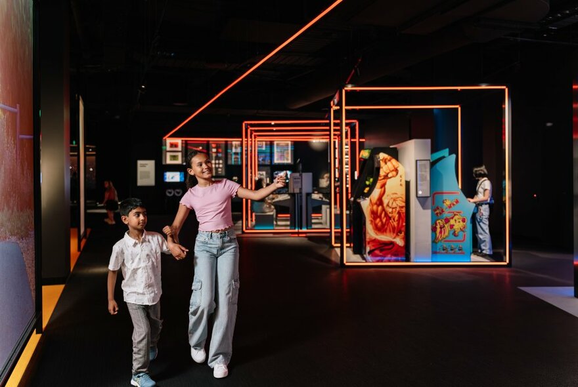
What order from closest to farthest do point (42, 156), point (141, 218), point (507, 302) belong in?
1. point (141, 218)
2. point (507, 302)
3. point (42, 156)

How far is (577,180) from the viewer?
18.0 feet

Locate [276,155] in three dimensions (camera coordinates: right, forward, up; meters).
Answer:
(-0.50, 20.06, 1.51)

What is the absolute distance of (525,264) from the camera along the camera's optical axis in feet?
25.7

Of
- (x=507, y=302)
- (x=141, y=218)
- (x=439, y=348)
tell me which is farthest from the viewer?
(x=507, y=302)

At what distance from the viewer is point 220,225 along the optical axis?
3.41 meters

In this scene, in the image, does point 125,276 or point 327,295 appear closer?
point 125,276

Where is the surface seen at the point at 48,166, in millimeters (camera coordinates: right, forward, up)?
(-3050, 6473, 337)

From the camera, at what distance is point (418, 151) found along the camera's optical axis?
7492mm

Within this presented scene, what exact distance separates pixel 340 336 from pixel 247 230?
8206 millimetres

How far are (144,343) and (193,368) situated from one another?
0.51 m

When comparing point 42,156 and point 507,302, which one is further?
point 42,156

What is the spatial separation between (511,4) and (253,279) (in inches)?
195

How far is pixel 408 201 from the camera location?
7770 mm

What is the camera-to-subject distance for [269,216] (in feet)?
41.0

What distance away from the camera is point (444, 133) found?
45.3 ft

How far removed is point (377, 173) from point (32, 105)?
16.8 ft

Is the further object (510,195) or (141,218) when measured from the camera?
(510,195)

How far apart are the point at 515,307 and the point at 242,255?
4.76m

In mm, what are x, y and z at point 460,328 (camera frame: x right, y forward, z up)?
(1500, 4461, -1179)

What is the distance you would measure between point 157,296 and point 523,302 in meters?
4.03

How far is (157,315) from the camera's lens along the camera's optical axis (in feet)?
10.8

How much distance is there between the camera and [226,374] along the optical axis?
131 inches
